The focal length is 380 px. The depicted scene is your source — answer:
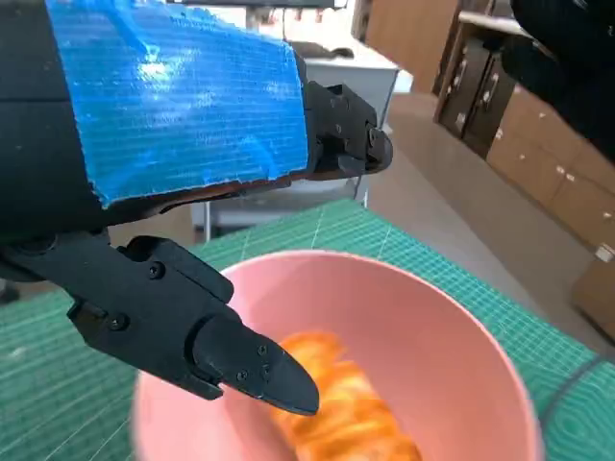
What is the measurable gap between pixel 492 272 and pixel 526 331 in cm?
135.8

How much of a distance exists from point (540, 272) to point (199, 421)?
5.840 ft

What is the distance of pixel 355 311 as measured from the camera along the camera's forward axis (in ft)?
0.900

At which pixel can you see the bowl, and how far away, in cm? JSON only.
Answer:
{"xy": [423, 327], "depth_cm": 25.3}

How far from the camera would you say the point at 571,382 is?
316mm

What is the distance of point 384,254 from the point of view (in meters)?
0.443

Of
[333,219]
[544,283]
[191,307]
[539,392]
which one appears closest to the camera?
[191,307]

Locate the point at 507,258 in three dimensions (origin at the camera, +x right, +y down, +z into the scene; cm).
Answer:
(90.5, 11.7, 168.1)

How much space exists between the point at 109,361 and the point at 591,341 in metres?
1.582

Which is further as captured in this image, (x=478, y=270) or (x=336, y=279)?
(x=478, y=270)

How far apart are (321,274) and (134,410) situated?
0.160 m

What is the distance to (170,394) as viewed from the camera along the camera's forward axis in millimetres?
193

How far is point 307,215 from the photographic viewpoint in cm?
49.7

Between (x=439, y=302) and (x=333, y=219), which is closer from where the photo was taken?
(x=439, y=302)

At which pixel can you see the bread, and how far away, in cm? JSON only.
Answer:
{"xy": [347, 415], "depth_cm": 20.7}

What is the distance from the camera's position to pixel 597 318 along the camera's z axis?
1431mm

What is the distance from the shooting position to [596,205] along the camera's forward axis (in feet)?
5.961

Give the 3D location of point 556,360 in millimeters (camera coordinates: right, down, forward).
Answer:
(225, 115, 335)

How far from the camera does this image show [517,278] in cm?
157.6
